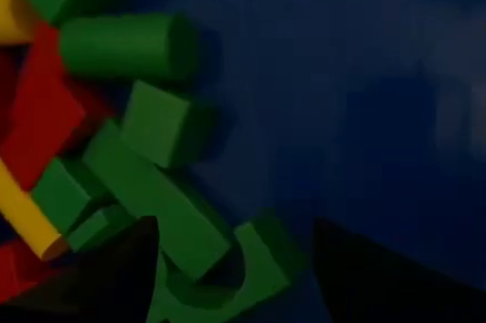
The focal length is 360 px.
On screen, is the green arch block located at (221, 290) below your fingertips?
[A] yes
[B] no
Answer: A
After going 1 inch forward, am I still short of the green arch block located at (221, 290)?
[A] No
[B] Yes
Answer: B
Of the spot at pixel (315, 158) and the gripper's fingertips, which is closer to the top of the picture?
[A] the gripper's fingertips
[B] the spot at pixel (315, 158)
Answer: B
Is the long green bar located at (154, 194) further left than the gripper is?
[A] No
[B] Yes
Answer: B
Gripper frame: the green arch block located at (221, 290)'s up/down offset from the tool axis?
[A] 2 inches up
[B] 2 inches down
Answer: B
